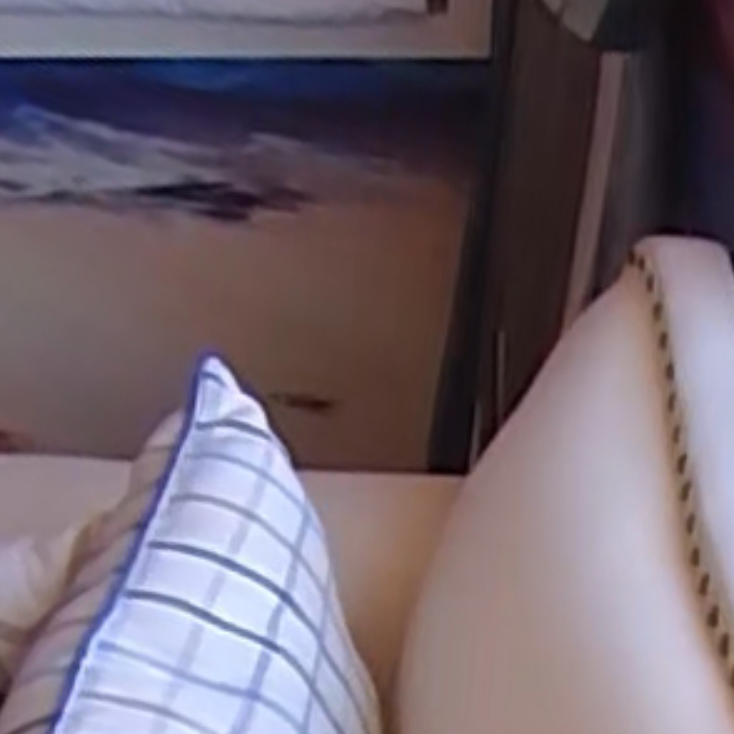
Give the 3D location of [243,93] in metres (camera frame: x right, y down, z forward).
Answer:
(-0.136, -0.300, 1.815)

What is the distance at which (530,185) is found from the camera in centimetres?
175.7

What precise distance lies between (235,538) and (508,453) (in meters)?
0.363

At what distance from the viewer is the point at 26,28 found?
1788mm

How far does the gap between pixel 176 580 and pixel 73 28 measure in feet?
3.254

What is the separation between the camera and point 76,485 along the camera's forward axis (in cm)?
133.0

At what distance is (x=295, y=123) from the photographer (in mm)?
1825

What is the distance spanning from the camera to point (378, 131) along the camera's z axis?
181.5 cm

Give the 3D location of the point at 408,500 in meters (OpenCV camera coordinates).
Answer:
(0.034, 0.110, 1.346)

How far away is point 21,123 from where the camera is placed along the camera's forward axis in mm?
1836

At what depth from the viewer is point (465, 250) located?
1.849m

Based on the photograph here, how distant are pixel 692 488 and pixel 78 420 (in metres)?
1.069

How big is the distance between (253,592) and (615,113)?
79.7cm

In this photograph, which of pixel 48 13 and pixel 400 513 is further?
pixel 48 13

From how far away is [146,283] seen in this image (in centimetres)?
189.1

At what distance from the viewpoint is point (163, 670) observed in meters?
0.902

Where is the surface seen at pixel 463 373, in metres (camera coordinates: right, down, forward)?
(0.110, 0.008, 1.888)

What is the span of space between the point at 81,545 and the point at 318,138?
0.897 meters

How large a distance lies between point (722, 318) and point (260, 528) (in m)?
0.354
